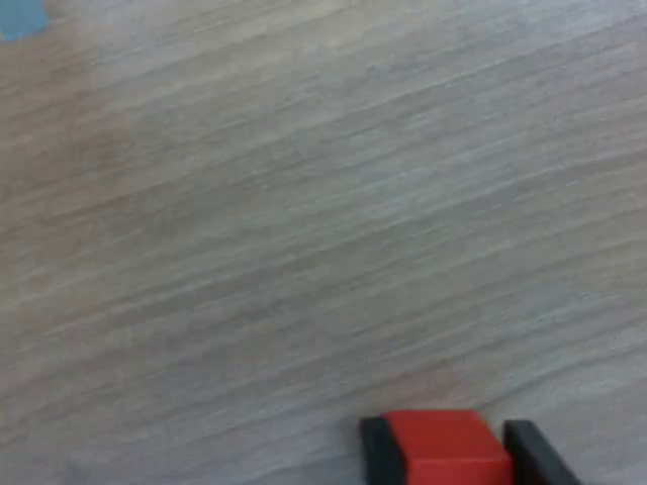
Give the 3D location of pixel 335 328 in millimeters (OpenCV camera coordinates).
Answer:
(3, 22, 161)

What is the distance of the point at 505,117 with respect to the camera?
15.4 cm

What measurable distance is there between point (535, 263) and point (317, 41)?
0.260 feet

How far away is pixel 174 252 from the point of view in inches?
6.03

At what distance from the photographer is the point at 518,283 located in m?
0.16

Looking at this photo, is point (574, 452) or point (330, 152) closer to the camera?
point (330, 152)

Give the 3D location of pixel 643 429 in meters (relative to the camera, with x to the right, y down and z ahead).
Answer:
(0.090, 0.052, 0.176)

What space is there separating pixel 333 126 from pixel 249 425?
0.08 meters

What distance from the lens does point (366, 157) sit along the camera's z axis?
15.3 cm

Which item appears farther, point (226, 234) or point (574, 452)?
point (574, 452)

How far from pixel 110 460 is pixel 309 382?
5.5 cm

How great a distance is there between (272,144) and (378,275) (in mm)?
43

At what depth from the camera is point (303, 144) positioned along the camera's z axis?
151mm

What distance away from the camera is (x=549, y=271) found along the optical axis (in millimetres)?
164

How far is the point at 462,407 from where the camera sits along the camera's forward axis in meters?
0.17

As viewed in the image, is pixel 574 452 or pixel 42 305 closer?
pixel 42 305

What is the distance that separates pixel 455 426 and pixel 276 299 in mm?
56

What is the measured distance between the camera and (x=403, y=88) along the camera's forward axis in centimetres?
15.1

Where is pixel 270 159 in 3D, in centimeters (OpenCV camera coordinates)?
(-1.3, -2.1, 15.1)

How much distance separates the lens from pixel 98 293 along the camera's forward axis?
0.503 ft

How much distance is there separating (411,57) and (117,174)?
0.249ft
